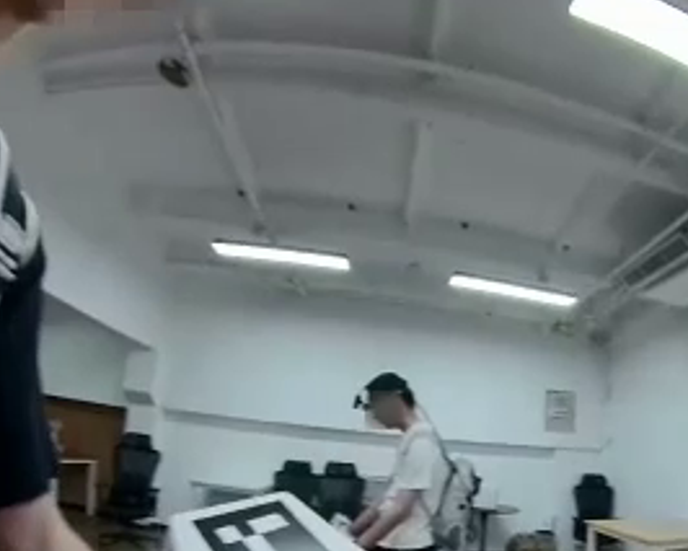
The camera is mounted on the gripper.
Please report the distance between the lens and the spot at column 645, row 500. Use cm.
Approx. 267.2 centimetres.

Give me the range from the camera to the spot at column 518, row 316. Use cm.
Approx. 451.1 centimetres.

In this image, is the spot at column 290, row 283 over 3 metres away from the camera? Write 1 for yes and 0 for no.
1

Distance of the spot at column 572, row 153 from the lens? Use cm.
Approx. 237.7 centimetres.

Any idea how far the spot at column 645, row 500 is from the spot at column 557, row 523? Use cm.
Approx. 125.4 centimetres.

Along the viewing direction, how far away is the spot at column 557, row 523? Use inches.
Approx. 139.2 inches.

